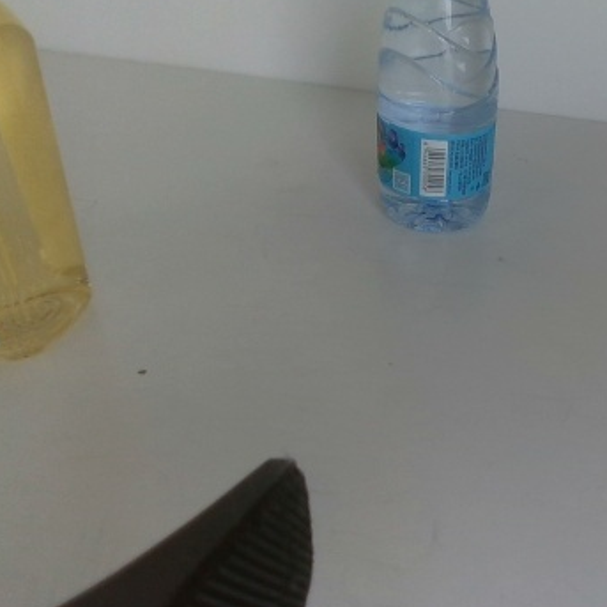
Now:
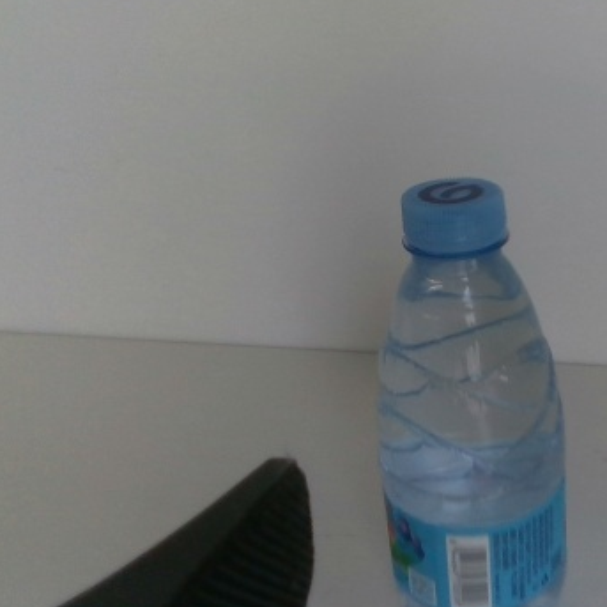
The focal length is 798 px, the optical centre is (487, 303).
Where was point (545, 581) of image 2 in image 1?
[478, 187]
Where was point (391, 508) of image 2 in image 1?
[384, 126]
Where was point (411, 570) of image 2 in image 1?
[394, 170]
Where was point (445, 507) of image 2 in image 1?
[422, 118]
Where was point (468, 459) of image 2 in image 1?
[437, 83]
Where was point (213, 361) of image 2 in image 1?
[214, 82]
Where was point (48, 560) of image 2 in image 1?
[119, 177]
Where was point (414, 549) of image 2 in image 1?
[399, 153]
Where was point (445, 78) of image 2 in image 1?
out of view
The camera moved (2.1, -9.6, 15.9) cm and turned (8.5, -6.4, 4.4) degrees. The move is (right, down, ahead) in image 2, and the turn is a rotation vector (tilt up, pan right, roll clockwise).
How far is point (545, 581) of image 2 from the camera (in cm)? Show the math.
In image 1: (478, 187)
Lens distortion: small
Corrected for the turn = (478, 187) rotated by (-8.5, 6.4, -4.4) degrees = (563, 304)
Disparity in y = 304 - 581 = -277 px
Pixels from centre = 304 - 303 = 1 px
Depth = (focal length * move down - pixels from centre * move ahead) / disparity = (798 * (-9.6) - 1 * 15.9) / (-277) = (-7660.8 - 15.9) / (-277) = -7676.7 / (-277) = 27.7 cm
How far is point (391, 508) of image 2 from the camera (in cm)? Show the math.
In image 1: (384, 126)
Lens distortion: small
Corrected for the turn = (384, 126) rotated by (-8.5, 6.4, -4.4) degrees = (467, 253)
Disparity in y = 253 - 508 = -255 px
Pixels from centre = 253 - 303 = -50 px
Depth = (focal length * move down - pixels from centre * move ahead) / disparity = (798 * (-9.6) - (-50) * 15.9) / (-255) = (-7660.8 - (-795)) / (-255) = -6865.8 / (-255) = 26.9 cm
